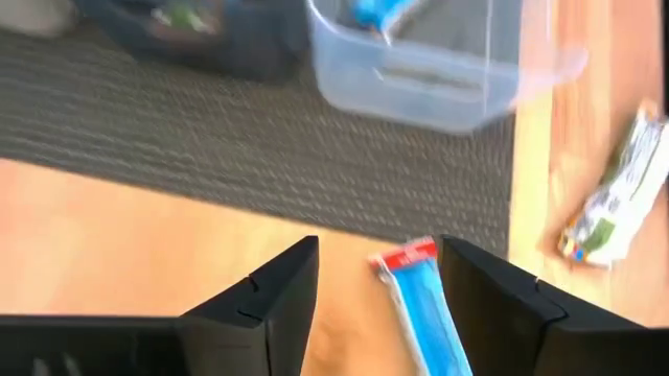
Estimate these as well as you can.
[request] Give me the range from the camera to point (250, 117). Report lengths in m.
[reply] 0.229 meters from the camera.
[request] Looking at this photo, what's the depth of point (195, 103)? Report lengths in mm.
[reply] The depth is 225 millimeters.
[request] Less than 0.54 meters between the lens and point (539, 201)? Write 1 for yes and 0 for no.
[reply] 1
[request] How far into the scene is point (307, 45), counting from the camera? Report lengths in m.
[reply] The camera is 0.252 meters from point (307, 45).
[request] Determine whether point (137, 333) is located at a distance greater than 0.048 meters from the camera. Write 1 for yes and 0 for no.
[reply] 0
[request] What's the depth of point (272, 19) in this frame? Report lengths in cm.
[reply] 25.3 centimeters from the camera.
